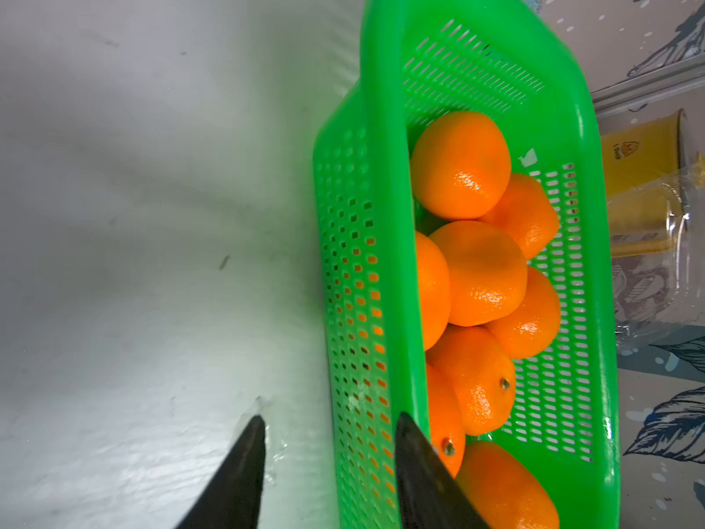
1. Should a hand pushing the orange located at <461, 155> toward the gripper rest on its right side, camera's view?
yes
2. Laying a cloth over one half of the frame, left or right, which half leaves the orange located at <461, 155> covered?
right
